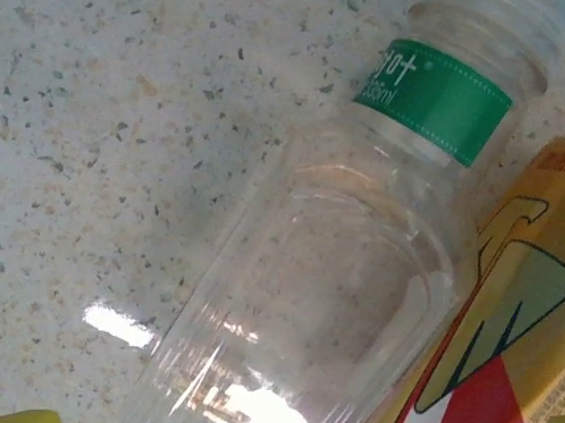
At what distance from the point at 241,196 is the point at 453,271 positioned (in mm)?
74

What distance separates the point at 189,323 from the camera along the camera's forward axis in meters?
0.17

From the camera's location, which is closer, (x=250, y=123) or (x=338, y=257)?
(x=338, y=257)

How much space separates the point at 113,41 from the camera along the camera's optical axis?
162 mm

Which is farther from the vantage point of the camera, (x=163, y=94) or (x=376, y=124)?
(x=163, y=94)

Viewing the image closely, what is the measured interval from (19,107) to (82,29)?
3.1cm

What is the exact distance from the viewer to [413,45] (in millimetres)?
125

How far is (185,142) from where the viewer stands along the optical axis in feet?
0.55

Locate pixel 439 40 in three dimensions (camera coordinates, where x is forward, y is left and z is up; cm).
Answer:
(12.2, -3.7, 4.0)

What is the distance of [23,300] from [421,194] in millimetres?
135

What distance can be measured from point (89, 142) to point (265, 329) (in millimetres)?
86

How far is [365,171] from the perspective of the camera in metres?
0.12

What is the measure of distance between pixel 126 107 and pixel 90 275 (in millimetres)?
56

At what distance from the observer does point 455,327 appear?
127 millimetres

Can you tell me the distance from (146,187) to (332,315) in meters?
0.08

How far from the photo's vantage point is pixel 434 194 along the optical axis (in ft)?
0.40

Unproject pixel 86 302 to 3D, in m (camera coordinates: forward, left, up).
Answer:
(0.173, 0.066, -0.031)

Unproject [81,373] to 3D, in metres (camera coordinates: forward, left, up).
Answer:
(0.177, 0.070, -0.057)

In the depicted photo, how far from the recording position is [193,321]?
0.561 ft

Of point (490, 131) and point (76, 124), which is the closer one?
point (490, 131)

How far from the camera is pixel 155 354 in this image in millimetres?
176
